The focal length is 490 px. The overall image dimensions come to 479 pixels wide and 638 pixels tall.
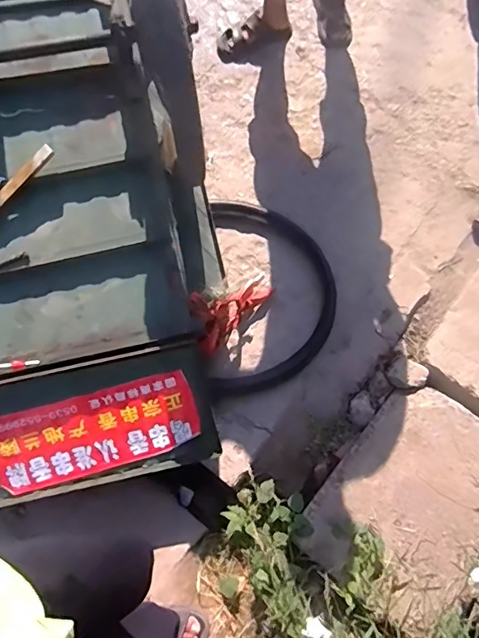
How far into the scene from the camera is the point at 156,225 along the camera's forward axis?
3.938ft

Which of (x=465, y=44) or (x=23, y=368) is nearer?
(x=23, y=368)

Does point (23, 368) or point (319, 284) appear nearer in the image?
point (23, 368)

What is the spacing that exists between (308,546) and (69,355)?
0.781 metres

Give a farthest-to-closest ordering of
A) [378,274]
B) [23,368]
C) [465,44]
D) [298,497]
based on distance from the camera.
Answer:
1. [465,44]
2. [378,274]
3. [298,497]
4. [23,368]

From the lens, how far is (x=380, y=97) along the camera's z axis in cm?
175.4

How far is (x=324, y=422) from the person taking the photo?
136.1 centimetres

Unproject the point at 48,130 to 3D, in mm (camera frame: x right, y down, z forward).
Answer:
(-460, -453, 1216)

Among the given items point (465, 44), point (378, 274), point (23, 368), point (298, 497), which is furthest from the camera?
point (465, 44)

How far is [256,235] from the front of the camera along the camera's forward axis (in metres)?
1.547

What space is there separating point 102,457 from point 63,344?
28.5cm

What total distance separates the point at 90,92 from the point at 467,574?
1.505 metres

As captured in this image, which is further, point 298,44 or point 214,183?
point 298,44

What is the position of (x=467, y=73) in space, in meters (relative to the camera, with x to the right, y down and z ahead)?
(0.816, -0.876, 1.773)

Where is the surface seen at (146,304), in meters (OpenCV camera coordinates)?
(-0.224, -0.033, 1.206)

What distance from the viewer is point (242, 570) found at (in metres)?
1.263

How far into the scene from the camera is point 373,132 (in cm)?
169.1

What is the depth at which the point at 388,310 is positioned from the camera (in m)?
1.458

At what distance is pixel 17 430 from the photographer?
1153mm

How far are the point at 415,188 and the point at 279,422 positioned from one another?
2.929 ft

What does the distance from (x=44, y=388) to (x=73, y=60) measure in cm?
77.4

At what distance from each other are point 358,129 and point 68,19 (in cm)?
94.3

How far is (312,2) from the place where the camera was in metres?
1.873
